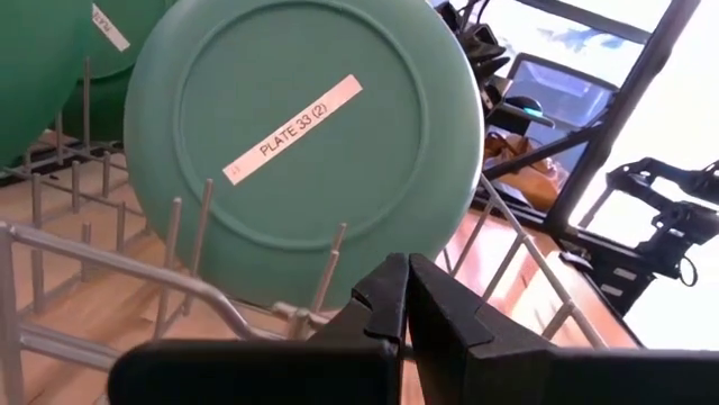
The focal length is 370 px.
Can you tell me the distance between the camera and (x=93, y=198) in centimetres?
31.4

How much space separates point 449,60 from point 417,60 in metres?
0.019

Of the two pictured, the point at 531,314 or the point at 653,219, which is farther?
the point at 653,219

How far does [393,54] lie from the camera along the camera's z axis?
0.208 m

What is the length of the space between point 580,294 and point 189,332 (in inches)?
18.90

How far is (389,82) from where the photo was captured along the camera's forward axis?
0.208 metres

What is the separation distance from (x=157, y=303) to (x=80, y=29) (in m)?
0.181

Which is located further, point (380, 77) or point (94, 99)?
point (94, 99)

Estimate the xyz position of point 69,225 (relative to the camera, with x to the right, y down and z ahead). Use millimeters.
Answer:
(-237, 16, 290)

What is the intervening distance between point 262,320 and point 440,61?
0.216m

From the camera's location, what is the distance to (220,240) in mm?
206

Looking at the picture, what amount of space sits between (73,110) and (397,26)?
34.0 cm

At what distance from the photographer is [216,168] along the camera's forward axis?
20.8 centimetres

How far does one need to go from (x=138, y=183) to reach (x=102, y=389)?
0.116 m

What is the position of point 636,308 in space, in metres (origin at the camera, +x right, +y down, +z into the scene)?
(0.676, 0.253, 0.888)

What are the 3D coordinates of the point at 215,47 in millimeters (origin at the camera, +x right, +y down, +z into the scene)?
(-85, -91, 208)

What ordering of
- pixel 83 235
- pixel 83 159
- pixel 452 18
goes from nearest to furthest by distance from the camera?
pixel 83 235
pixel 83 159
pixel 452 18

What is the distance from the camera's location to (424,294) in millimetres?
77

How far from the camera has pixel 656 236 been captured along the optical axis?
0.858 meters

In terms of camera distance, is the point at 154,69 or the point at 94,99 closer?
the point at 154,69

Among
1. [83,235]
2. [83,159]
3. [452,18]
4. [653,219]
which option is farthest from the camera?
[653,219]

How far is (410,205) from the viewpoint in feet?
0.666

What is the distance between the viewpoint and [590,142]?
69.0 centimetres
